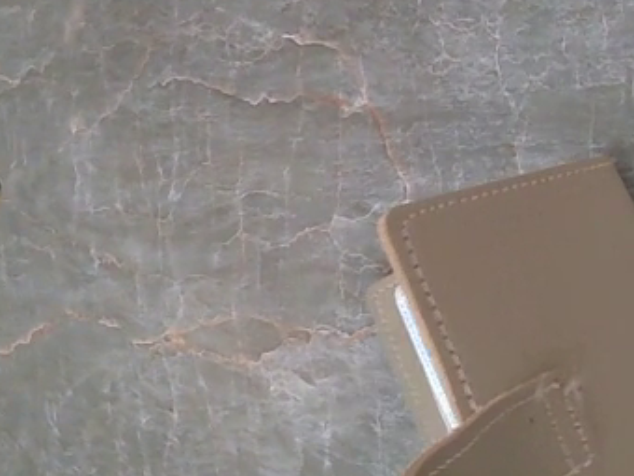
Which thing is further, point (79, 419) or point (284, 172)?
point (79, 419)

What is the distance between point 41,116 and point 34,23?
0.041m

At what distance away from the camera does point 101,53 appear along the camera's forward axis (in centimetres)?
31.7

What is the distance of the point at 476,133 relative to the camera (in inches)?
8.18

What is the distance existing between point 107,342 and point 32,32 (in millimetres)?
144

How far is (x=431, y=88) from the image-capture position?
21.7cm

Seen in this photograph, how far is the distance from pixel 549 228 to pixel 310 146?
0.110 meters

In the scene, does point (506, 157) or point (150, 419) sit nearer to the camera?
point (506, 157)

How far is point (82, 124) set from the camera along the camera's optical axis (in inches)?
12.92

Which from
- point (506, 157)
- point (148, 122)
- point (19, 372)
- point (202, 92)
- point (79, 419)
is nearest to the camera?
point (506, 157)

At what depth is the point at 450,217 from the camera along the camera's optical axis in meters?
0.144

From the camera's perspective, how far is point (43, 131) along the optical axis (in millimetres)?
347

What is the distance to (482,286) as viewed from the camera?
0.461ft

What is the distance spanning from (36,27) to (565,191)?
271 millimetres

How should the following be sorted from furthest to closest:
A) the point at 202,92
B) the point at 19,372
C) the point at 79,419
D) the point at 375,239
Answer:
1. the point at 19,372
2. the point at 79,419
3. the point at 202,92
4. the point at 375,239

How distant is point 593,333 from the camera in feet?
0.489

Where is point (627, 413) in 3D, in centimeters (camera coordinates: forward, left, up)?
(14.5, -6.5, -3.7)

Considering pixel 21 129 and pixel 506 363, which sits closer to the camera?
pixel 506 363

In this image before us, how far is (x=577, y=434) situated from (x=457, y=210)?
0.166 feet

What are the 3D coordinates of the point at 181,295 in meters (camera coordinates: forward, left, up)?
(0.292, 0.052, -0.023)

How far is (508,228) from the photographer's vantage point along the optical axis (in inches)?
5.89

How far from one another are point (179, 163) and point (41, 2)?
0.114 meters

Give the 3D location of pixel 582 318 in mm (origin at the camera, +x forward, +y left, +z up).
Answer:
(149, -57, -17)
